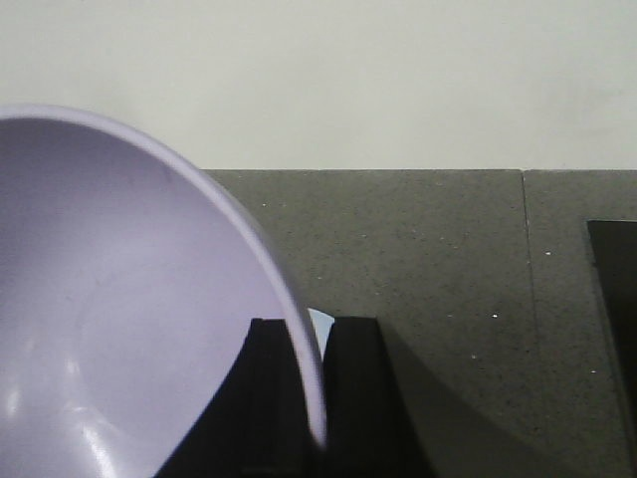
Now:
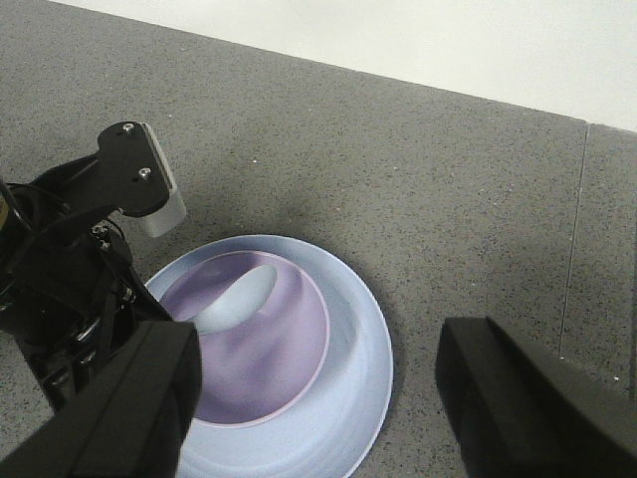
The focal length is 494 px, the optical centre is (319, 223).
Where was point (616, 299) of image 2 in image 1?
[580, 302]
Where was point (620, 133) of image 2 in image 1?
[552, 173]
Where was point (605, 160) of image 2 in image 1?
[544, 195]
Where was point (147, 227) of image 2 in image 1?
moved
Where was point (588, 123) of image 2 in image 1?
[522, 171]
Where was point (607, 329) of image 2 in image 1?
[578, 329]
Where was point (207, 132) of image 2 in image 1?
hidden
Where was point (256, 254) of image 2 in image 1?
hidden
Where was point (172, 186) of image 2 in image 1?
moved
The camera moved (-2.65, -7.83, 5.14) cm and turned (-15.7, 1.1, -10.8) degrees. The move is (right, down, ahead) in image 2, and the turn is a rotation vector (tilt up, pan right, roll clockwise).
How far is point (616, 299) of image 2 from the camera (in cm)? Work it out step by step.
Match in image 1: (580, 302)
Lens distortion: small
Without the rotation = (580, 302) rotated by (15.7, -1.1, 10.8) degrees = (557, 212)
Disparity in y = 212 - 299 = -87 px
Pixels from centre = 212 - 223 = -11 px
Depth = (focal length * move down - pixels from centre * move ahead) / disparity = (494 * (-7.83) - (-11) * 5.14) / (-87) = (-3868.02 - (-56.54)) / (-87) = -3811.48 / (-87) = 43.8 cm
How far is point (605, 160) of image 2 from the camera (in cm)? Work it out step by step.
Match in image 1: (544, 195)
Lens distortion: small
Without the rotation = (544, 195) rotated by (15.7, -1.1, 10.8) degrees = (556, 100)
Disparity in y = 100 - 160 = -60 px
Pixels from centre = 100 - 223 = -123 px
Depth = (focal length * move down - pixels from centre * move ahead) / disparity = (494 * (-7.83) - (-123) * 5.14) / (-60) = (-3868.02 - (-632.22)) / (-60) = -3235.8 / (-60) = 53.9 cm
